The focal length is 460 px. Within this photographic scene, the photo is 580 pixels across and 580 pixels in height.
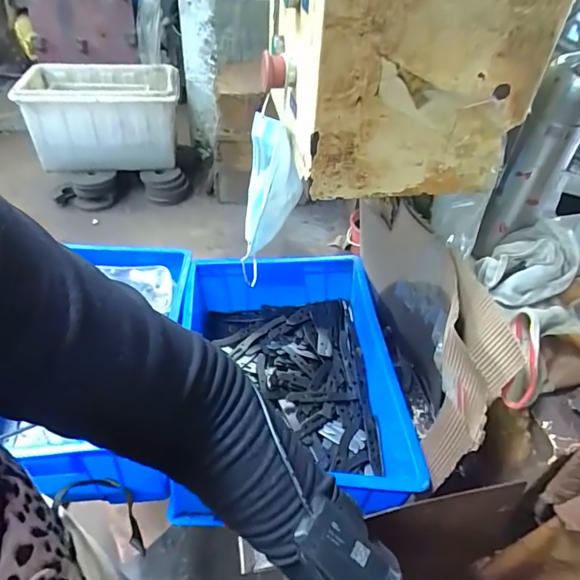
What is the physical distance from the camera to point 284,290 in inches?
32.47

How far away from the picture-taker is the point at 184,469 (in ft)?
0.991

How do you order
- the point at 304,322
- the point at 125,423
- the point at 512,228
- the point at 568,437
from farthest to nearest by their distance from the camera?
the point at 304,322 > the point at 512,228 > the point at 568,437 > the point at 125,423

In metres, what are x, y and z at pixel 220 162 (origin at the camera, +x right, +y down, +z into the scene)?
(-0.330, -0.606, 2.172)

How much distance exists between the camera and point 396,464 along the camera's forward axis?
0.610 metres

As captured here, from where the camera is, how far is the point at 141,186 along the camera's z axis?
86.30 inches

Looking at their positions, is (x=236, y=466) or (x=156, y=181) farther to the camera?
(x=156, y=181)

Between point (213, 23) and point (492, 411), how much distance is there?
7.260ft

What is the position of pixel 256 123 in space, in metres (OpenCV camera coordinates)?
(-0.038, -0.189, 0.519)

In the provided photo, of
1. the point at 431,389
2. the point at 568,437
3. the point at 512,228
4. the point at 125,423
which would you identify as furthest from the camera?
the point at 431,389

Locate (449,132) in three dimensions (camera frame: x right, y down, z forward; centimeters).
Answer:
(14.7, -14.5, 42.0)

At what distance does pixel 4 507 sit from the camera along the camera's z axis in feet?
0.628

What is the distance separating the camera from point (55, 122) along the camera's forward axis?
2.033 m

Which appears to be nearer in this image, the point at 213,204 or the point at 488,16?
the point at 488,16

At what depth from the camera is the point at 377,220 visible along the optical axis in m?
0.642

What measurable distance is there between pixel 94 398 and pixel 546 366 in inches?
15.69

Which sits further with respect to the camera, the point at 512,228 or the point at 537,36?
the point at 512,228

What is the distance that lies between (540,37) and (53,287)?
414 mm

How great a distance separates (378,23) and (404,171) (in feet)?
0.440

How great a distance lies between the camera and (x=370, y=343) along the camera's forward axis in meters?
0.721

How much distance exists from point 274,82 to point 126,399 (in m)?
0.347

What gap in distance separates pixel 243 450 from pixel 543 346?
32.6cm

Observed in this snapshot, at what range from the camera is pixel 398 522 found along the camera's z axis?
39.7 cm
